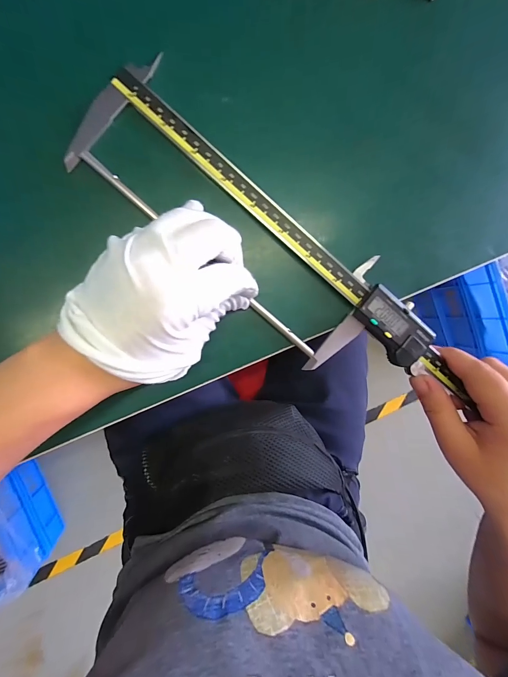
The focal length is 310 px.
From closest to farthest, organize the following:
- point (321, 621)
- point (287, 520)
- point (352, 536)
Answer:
point (321, 621), point (287, 520), point (352, 536)

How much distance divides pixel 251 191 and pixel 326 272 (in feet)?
0.250

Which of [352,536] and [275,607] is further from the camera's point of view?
[352,536]

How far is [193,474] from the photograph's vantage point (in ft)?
1.015

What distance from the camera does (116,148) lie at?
0.663 feet

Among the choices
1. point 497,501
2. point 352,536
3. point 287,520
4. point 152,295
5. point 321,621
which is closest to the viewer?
point 152,295

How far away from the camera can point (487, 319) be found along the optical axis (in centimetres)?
77.1

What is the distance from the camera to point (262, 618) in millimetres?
174

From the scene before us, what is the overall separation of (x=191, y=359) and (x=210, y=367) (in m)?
0.029

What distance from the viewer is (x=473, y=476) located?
217 millimetres

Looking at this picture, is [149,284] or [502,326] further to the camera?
[502,326]

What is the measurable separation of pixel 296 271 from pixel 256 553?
210 millimetres

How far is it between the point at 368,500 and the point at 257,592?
1.066 feet

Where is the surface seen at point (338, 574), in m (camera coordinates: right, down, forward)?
(0.058, 0.164, 0.214)

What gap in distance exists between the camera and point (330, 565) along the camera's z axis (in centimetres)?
22.5

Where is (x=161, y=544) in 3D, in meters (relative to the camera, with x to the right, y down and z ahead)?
(-0.089, 0.198, 0.296)

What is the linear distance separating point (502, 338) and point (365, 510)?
585 mm

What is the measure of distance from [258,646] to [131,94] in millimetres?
332

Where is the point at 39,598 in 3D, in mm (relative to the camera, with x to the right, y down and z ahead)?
(-576, 700, 829)

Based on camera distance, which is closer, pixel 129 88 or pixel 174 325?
pixel 174 325

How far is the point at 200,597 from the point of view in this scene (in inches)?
7.20

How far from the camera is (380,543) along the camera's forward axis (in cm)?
42.9

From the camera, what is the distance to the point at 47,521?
2.762 feet
